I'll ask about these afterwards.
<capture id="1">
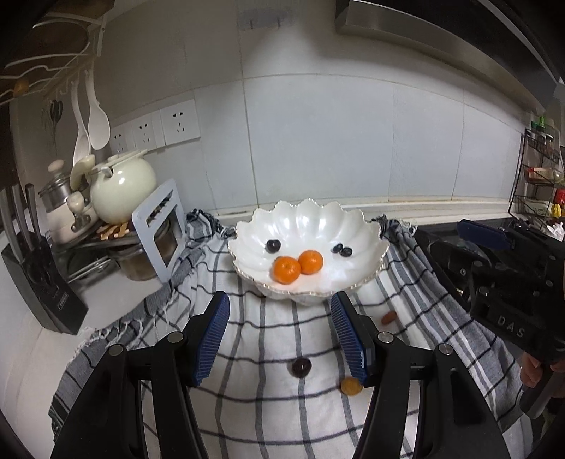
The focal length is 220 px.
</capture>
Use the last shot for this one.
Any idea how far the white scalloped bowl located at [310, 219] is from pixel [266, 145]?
~0.194 m
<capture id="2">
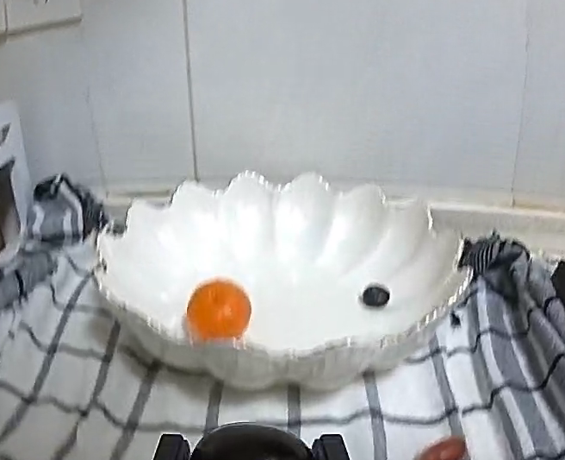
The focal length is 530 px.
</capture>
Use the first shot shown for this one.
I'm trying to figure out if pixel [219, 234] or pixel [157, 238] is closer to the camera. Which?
pixel [157, 238]
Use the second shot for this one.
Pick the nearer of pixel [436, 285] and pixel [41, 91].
pixel [436, 285]
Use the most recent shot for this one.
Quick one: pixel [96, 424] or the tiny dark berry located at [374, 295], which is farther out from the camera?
the tiny dark berry located at [374, 295]
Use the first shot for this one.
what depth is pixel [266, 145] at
~0.437 m
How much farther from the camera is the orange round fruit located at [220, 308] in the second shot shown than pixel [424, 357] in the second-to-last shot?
0.303 m
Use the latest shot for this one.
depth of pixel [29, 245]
~0.489 m
